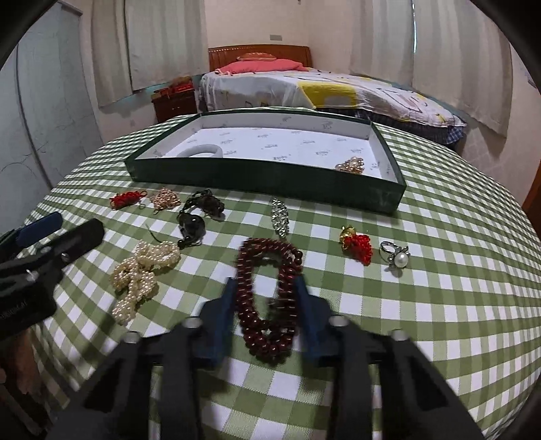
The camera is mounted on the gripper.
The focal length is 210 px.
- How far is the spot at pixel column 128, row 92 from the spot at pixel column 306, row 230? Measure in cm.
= 253.9
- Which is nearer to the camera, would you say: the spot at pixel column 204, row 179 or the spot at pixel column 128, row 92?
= spot at pixel column 204, row 179
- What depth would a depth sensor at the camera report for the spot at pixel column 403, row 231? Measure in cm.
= 15.6
